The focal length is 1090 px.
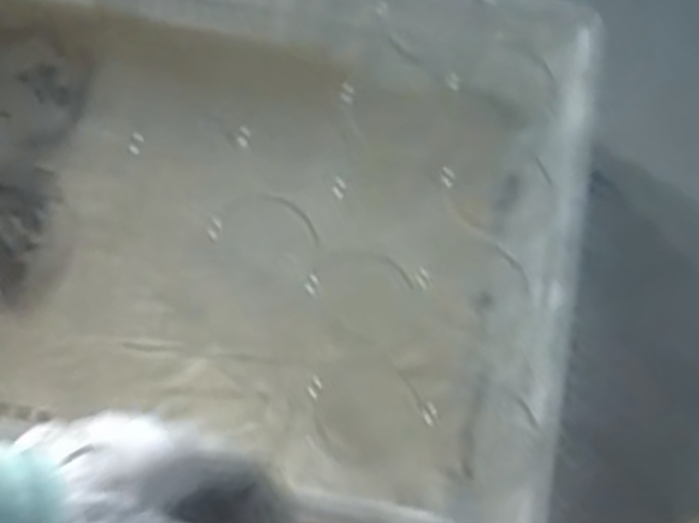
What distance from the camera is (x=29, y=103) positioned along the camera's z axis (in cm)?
89.0

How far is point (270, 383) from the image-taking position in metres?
0.833

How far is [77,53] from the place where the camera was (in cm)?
92.0

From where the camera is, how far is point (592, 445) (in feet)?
2.966

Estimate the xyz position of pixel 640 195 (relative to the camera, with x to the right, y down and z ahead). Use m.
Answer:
(0.233, -0.051, 0.961)

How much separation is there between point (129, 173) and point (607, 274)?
0.400 meters

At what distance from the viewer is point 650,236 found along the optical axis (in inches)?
37.78

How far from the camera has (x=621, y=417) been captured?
0.919m

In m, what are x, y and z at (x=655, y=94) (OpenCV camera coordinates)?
(0.290, -0.157, 1.147)

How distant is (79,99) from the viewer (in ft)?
2.951

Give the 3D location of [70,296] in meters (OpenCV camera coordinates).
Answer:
(-0.217, 0.026, 0.833)

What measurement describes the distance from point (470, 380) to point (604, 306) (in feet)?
0.690

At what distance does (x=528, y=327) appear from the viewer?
765mm

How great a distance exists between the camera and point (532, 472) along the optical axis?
0.730 metres

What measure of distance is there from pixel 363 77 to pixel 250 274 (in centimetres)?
18.8
